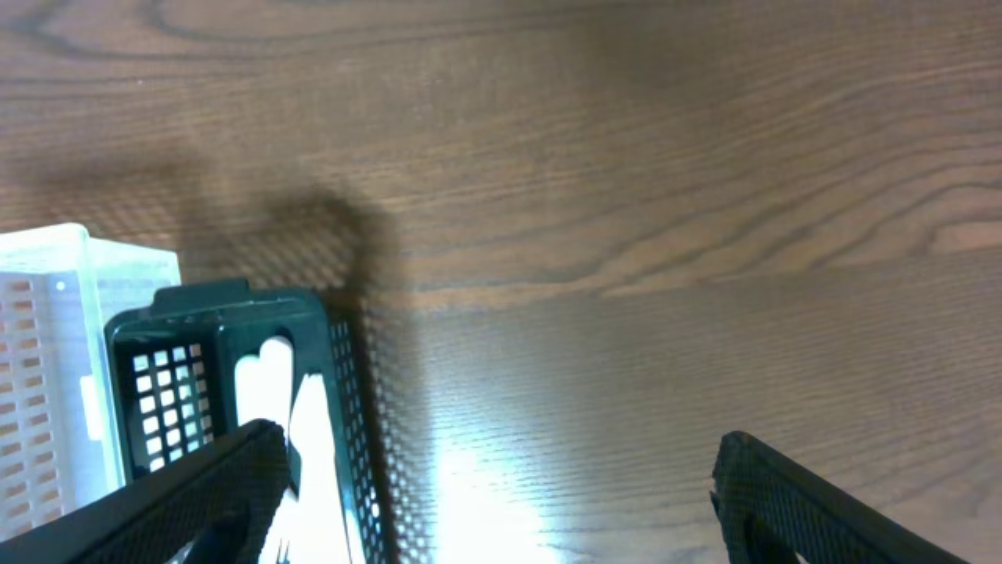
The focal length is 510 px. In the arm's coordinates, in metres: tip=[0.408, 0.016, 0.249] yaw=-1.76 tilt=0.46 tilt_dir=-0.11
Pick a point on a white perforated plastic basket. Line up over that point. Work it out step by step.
White perforated plastic basket: pixel (60, 475)
Where the gripper would land: (513, 340)
Error right in the image ~ -0.321 m
Error up in the image ~ -0.097 m
Image right, in the arm's axes = (cos(yaw), sin(yaw)) = (cos(-1.76), sin(-1.76)) = (-0.188, -0.982)
Image up, in the arm's axes = (-sin(yaw), cos(yaw)) = (0.982, -0.188)
Move = error right * image right + error up * image up = -0.321 * (-0.188, -0.982) + (-0.097) * (0.982, -0.188) = (-0.035, 0.333) m
New position = tip + move = (0.408, 0.016) + (-0.035, 0.333) = (0.373, 0.349) m
Distance to move = sqrt((-0.035)**2 + 0.333**2) = 0.335 m
Already lined up (within 0.02 m)? 0.335 >= 0.02, so no
